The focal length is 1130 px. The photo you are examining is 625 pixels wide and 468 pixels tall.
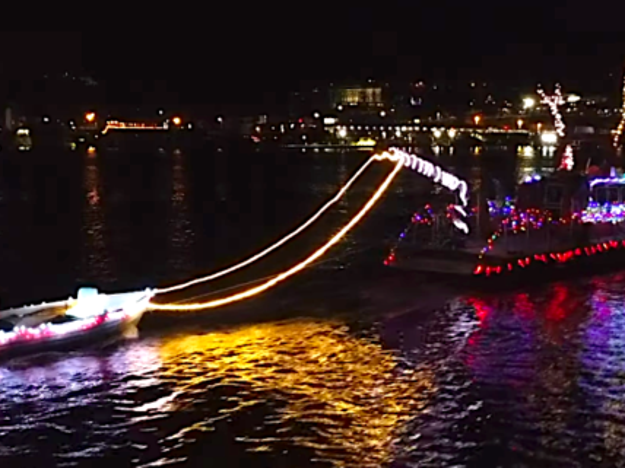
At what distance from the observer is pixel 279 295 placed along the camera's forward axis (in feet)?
92.5

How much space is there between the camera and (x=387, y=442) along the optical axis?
16.4 meters

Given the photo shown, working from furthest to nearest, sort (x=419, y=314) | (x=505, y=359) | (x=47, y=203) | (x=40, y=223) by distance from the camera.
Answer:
(x=47, y=203) > (x=40, y=223) > (x=419, y=314) > (x=505, y=359)

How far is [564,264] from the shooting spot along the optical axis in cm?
3077

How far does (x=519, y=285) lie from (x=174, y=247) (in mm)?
15144

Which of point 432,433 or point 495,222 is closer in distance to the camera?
point 432,433

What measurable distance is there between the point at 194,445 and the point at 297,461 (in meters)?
1.69

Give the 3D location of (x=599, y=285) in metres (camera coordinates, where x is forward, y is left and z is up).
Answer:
(30.14, -7.63, -1.36)

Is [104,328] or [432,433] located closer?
[432,433]

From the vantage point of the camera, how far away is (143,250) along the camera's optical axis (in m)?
39.2

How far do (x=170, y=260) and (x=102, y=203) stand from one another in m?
25.6

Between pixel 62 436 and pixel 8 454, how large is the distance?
39.0 inches

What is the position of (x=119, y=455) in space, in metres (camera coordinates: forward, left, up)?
(16.14, 2.75, -3.16)

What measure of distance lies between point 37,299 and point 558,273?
45.3 ft

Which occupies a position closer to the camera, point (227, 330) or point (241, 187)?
point (227, 330)

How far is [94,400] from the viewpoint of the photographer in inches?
734

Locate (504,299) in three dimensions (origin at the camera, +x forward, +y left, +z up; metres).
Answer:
(27.81, -4.71, -1.61)

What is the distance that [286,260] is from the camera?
120 ft

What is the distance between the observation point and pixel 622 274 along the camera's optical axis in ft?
105

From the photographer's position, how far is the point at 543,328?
79.9 feet

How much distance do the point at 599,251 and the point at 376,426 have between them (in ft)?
54.9

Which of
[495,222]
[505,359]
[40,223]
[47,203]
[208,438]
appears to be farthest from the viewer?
[47,203]

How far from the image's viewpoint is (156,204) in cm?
6062
